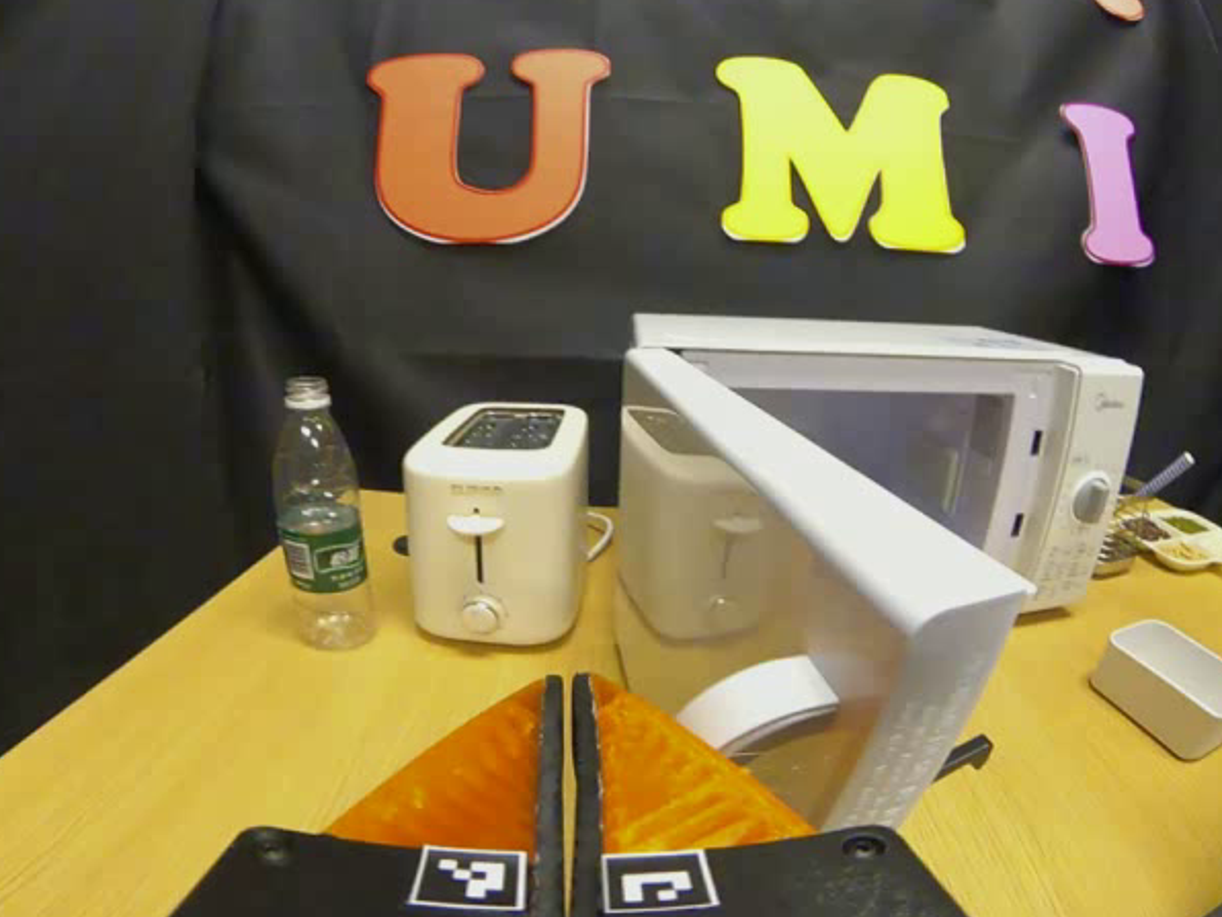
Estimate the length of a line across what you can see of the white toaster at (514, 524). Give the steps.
Real size ~ 11.8 cm
Edge pixels: (406, 524), (585, 524)
Apparent size = 585 - 406 = 179 px
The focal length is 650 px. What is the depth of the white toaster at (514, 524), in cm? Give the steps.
Distance = focal length * real size / apparent size = 650 * 11.8 / 179 = 42.8 cm
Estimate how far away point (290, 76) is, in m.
0.693
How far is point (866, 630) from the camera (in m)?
0.122
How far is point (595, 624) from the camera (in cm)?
46.7
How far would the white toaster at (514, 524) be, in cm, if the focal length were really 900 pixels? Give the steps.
Distance = focal length * real size / apparent size = 900 * 11.8 / 179 = 59.3 cm
